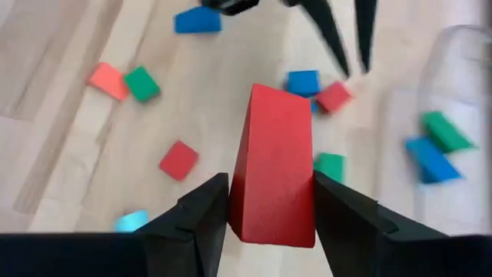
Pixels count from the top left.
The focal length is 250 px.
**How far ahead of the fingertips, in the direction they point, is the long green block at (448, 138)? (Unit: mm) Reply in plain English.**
Along where the gripper points, the separation between its tips and the long green block at (448, 138) is 189mm.

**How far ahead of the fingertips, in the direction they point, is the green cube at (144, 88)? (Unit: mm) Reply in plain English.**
Along where the gripper points, the separation between its tips and the green cube at (144, 88) is 207mm.

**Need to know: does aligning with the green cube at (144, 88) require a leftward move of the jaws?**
Yes.

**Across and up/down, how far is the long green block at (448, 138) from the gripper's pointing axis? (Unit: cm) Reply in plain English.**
The alignment correction needed for the long green block at (448, 138) in the gripper's own frame is 23.4cm to the right and 5.0cm down.

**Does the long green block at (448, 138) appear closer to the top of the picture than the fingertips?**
Yes.

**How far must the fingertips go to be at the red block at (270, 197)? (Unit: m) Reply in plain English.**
From the fingertips, the distance to the red block at (270, 197) comes to 0.016m.

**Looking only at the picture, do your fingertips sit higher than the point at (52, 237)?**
Yes.

